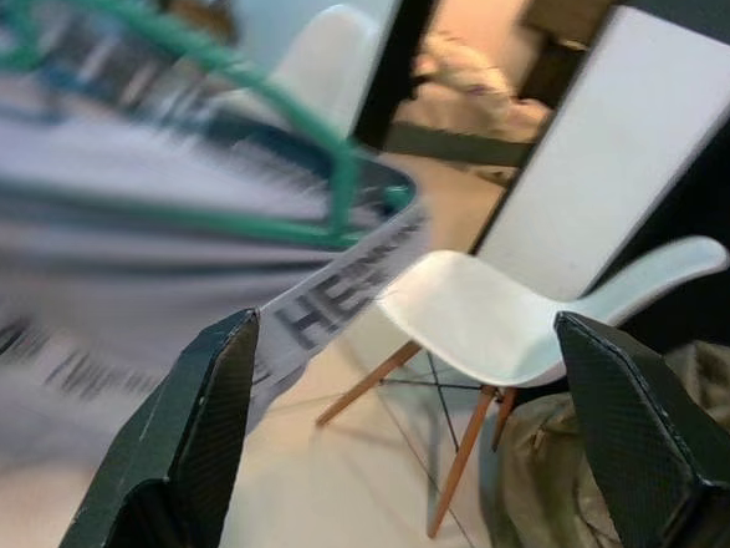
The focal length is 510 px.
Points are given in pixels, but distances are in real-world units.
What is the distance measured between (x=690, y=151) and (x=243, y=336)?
1.056 metres

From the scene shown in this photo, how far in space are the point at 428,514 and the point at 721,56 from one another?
1.014 m

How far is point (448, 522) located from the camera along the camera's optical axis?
103.0cm

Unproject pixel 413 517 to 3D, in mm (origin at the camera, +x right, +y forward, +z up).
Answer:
(97, 1021, -487)

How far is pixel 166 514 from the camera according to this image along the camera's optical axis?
0.223 ft

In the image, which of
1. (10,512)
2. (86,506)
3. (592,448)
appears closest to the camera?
(86,506)

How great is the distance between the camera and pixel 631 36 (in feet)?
3.213

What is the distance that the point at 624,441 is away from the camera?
0.083m

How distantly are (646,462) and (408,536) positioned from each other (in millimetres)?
1034

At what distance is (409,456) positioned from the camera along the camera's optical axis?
43.71 inches

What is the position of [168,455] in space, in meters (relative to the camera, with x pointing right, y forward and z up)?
(-0.027, 0.069, -0.025)

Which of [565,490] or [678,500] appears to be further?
[565,490]

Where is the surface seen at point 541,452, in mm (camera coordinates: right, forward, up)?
(344, 986, -347)

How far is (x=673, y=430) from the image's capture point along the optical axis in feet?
0.240

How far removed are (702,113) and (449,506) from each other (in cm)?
89.9

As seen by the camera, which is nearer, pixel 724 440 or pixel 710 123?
pixel 724 440

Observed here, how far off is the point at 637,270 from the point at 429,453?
583mm

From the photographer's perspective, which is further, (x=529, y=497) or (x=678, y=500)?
(x=529, y=497)

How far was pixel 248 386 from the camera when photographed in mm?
105

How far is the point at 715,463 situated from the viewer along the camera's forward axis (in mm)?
67

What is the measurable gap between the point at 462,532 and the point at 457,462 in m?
0.193

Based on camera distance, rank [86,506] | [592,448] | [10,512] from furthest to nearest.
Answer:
[10,512] > [592,448] > [86,506]

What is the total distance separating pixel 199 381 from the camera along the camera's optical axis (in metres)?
0.081
